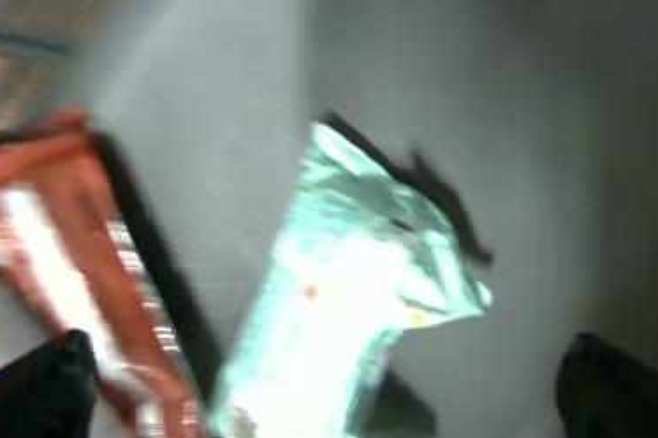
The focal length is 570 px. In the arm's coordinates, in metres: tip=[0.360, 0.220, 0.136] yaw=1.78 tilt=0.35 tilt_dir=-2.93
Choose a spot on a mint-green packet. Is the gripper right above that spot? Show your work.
Mint-green packet: pixel (345, 312)
Where the gripper would land: (318, 226)
Offset right in the image: about 0.009 m
Offset up in the image: about -0.017 m
Image right, in the arm's axes = (cos(yaw), sin(yaw)) = (cos(1.78), sin(1.78)) = (-0.208, 0.978)
Image up, in the arm's axes = (-sin(yaw), cos(yaw)) = (-0.978, -0.208)
Move = offset right * image right + offset up * image up = 0.009 * (-0.208, 0.978) + (-0.017) * (-0.978, -0.208) = (0.015, 0.012) m
Target = tip + move = (0.360, 0.220) + (0.015, 0.012) = (0.375, 0.232) m
Length of the move = sqrt(0.015^2 + 0.012^2) = 0.019 m
Lined up (within 0.02 m)? 0.019 < 0.02, so yes
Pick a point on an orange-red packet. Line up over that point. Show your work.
Orange-red packet: pixel (81, 284)
Where the gripper would land: (318, 226)
Offset right in the image: about -0.076 m
Offset up in the image: about -0.015 m
Image right, in the arm's axes = (cos(yaw), sin(yaw)) = (cos(1.78), sin(1.78)) = (-0.208, 0.978)
Image up, in the arm's axes = (-sin(yaw), cos(yaw)) = (-0.978, -0.208)
Move = offset right * image right + offset up * image up = -0.076 * (-0.208, 0.978) + (-0.015) * (-0.978, -0.208) = (0.030, -0.071) m
Target = tip + move = (0.360, 0.220) + (0.030, -0.071) = (0.390, 0.149) m
Length of the move = sqrt(0.030^2 + (-0.071)^2) = 0.077 m
Lined up before moving (within 0.02 m)? 0.077 >= 0.02, so no
